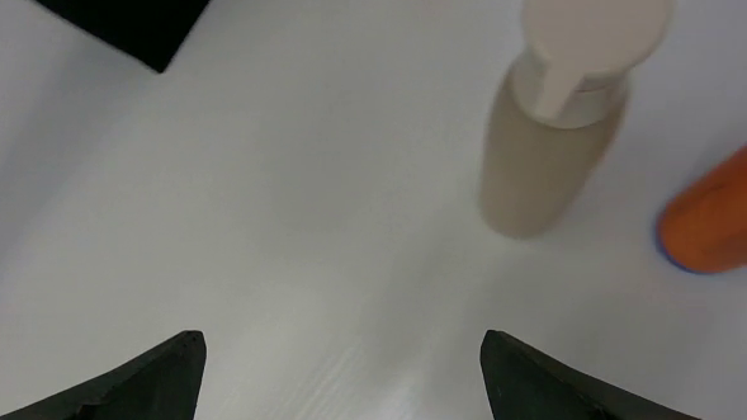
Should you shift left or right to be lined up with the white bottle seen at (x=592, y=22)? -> right
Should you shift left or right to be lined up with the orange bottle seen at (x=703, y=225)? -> right
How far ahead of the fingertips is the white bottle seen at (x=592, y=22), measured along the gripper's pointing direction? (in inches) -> approx. 3.8 inches
